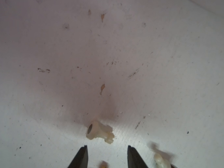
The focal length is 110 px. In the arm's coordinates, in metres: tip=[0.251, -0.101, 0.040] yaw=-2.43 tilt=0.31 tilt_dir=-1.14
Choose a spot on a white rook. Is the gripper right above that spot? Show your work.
White rook: at (99, 132)
Spot straight below the gripper: (104, 137)
Error right in the image ~ -0.006 m
Error up in the image ~ 0.007 m
Image right, in the arm's axes = (cos(yaw), sin(yaw)) = (cos(-2.43), sin(-2.43)) = (-0.757, -0.653)
Image up, in the arm's axes = (-sin(yaw), cos(yaw)) = (0.653, -0.757)
Move = error right * image right + error up * image up = -0.006 * (-0.757, -0.653) + 0.007 * (0.653, -0.757) = (0.009, -0.001) m
Goal = tip + move = (0.251, -0.101) + (0.009, -0.001) = (0.260, -0.102) m
Distance to move = sqrt(0.009**2 + (-0.001)**2) = 0.009 m
Lined up (within 0.02 m)? 0.009 < 0.02, so yes
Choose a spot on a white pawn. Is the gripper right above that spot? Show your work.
White pawn: at (161, 164)
Spot straight below the gripper: (104, 137)
Error right in the image ~ 0.065 m
Error up in the image ~ -0.032 m
Image right, in the arm's axes = (cos(yaw), sin(yaw)) = (cos(-2.43), sin(-2.43)) = (-0.757, -0.653)
Image up, in the arm's axes = (-sin(yaw), cos(yaw)) = (0.653, -0.757)
Move = error right * image right + error up * image up = 0.065 * (-0.757, -0.653) + (-0.032) * (0.653, -0.757) = (-0.070, -0.018) m
Goal = tip + move = (0.251, -0.101) + (-0.070, -0.018) = (0.181, -0.119) m
Distance to move = sqrt((-0.070)**2 + (-0.018)**2) = 0.072 m
Lined up (within 0.02 m)? 0.072 >= 0.02, so no
